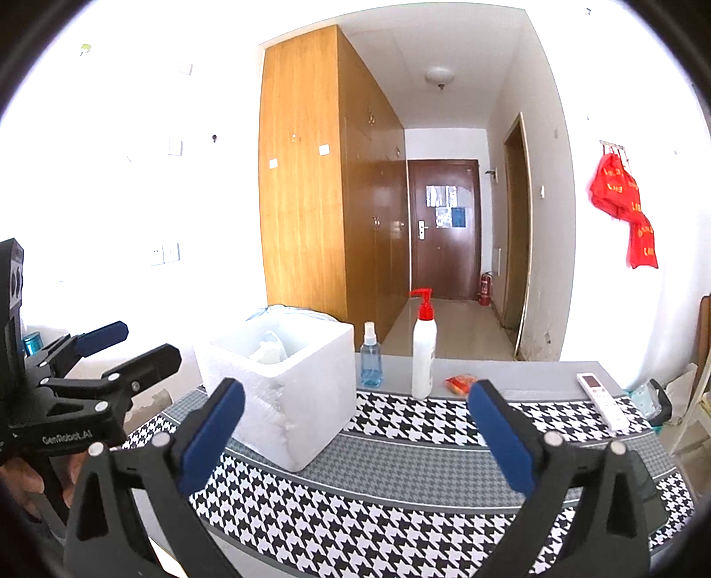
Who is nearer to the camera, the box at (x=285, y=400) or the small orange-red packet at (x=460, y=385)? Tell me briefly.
The box is closer.
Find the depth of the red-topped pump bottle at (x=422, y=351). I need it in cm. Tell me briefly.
It's roughly 44.3 centimetres from the lens.
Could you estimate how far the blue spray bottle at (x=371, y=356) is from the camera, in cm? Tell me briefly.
I'd say 51.1 centimetres.
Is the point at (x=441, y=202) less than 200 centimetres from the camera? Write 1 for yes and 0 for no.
0
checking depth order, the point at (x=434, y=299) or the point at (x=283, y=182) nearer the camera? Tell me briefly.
The point at (x=283, y=182) is closest.
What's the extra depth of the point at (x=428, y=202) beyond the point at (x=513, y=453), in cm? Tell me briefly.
I'd say 349.8 centimetres.
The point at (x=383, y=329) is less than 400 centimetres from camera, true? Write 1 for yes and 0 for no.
1
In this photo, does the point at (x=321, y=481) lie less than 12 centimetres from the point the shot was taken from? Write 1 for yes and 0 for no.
0
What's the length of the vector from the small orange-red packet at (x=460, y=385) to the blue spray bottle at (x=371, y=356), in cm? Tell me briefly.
That's roughly 17.8 centimetres.
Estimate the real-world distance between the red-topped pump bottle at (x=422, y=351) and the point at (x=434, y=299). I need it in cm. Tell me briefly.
Straight line: 354.9 centimetres.
